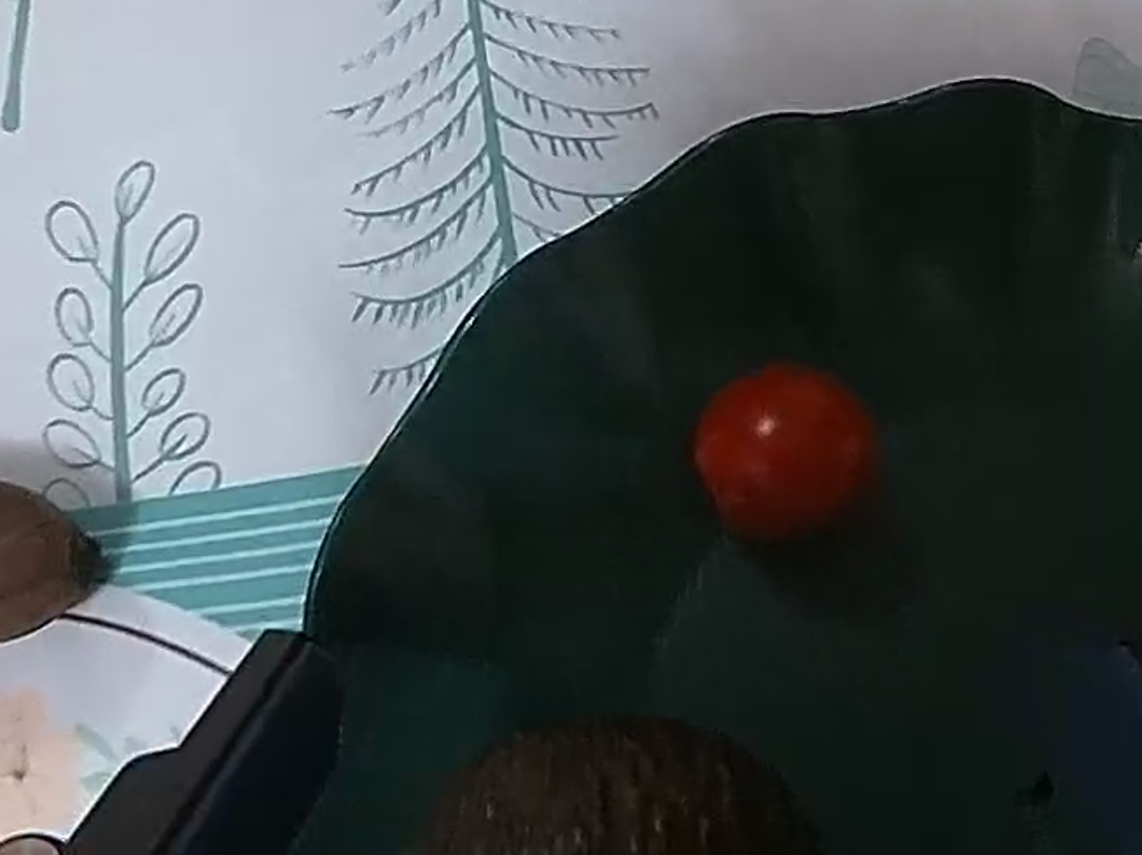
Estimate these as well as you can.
**Question:** Moving sideways, through which edge could the cherry tomato at (780, 450) leave the frame only after the longer trip: right or left?
[A] left
[B] right
**Answer:** [A] left

**Question:** Dragging the cherry tomato at (780, 450) to the left in the image: toward the centre or away from the centre?
[A] toward the centre
[B] away from the centre
**Answer:** [A] toward the centre

